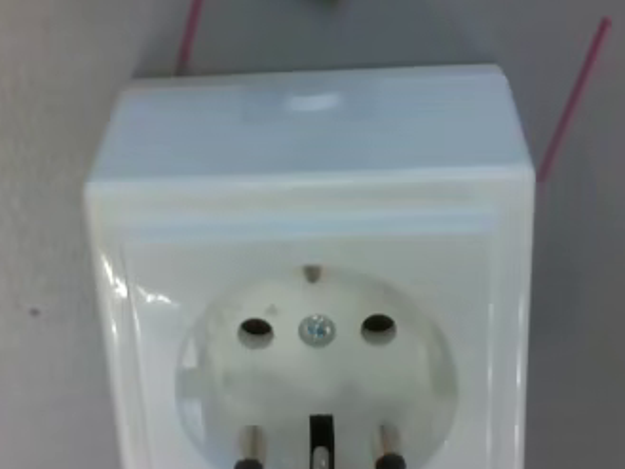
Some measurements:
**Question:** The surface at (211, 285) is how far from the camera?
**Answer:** 155mm, roughly.

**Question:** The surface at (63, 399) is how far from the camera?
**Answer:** 222mm, roughly.

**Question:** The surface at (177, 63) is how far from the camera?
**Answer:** 193mm, roughly.

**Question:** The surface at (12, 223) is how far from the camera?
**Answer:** 206mm, roughly.

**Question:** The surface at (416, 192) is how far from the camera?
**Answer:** 151mm, roughly.

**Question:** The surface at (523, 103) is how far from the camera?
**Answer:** 195mm, roughly.

